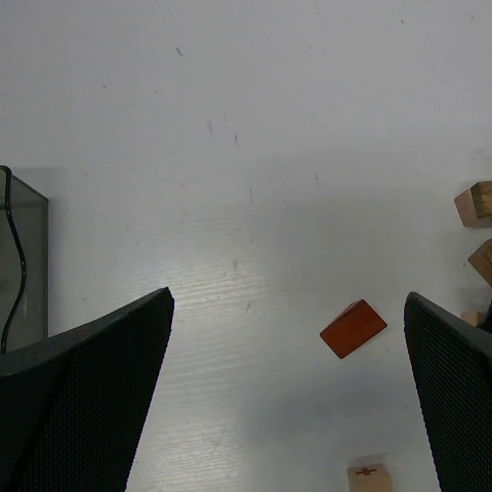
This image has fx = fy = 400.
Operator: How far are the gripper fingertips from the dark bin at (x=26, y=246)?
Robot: approximately 294 mm
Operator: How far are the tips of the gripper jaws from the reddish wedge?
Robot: approximately 201 mm
